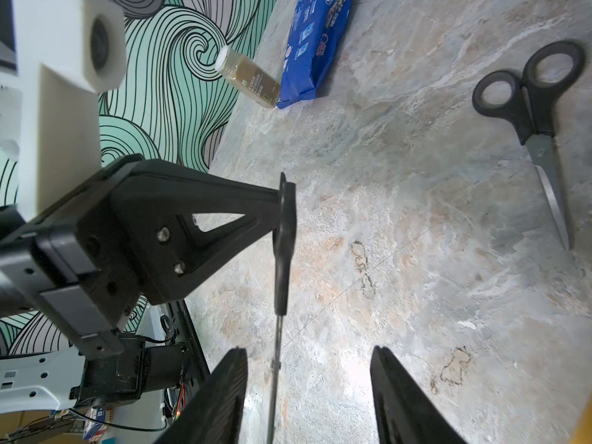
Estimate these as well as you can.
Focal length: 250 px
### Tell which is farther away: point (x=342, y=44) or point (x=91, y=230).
point (x=342, y=44)

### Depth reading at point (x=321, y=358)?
10.1 inches

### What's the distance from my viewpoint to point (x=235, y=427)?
3.5 inches

